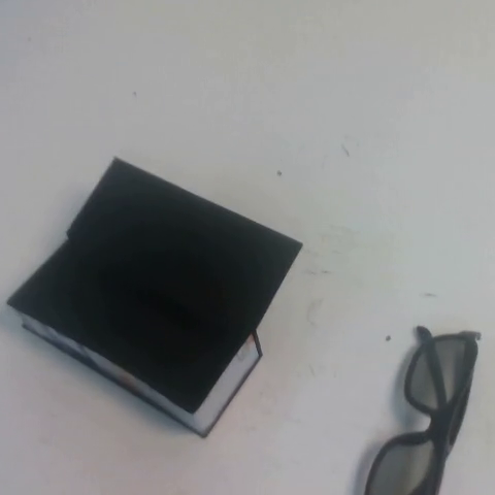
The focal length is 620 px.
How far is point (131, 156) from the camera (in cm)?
54.5
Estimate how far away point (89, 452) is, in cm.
40.2
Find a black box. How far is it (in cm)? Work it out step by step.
Pixel: (157, 291)
Opposite edges: (105, 375), (211, 203)
Apparent size = √((211 − 105)² + (375 − 203)²) = 202 px
Real size ≈ 13.7 cm
Depth = focal length × real size ÷ apparent size = 620 × 13.7 ÷ 202 = 42.0 cm
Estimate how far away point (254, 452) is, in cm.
39.7
